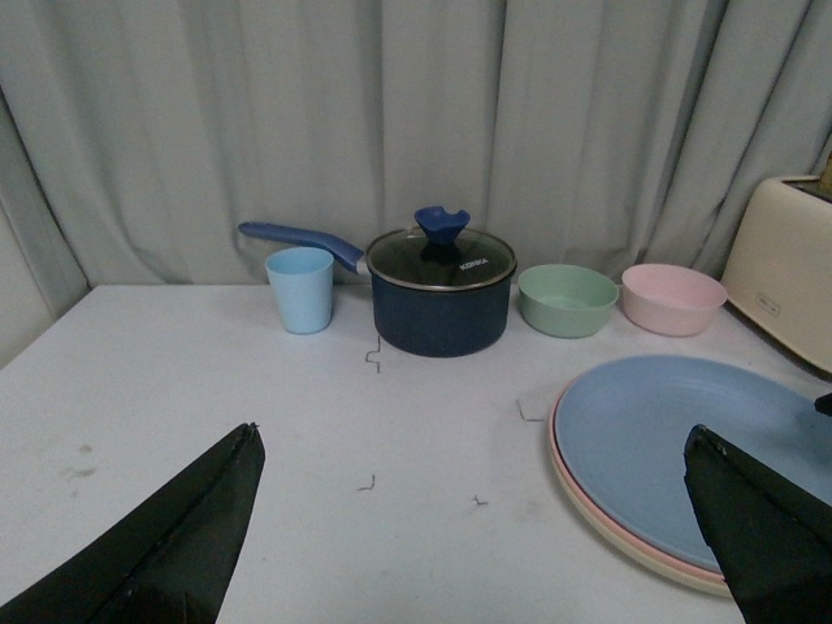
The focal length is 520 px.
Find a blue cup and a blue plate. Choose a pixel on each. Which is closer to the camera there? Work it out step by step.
Blue cup: pixel (299, 272), depth ≈ 61.2 cm
Blue plate: pixel (625, 419), depth ≈ 46.3 cm
Comparison: 46.3 < 61.2
Closer to the camera: blue plate
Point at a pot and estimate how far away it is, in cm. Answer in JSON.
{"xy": [408, 265], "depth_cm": 55.3}
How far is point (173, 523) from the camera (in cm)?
7.2
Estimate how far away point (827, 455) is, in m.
0.415
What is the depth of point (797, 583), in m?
0.075
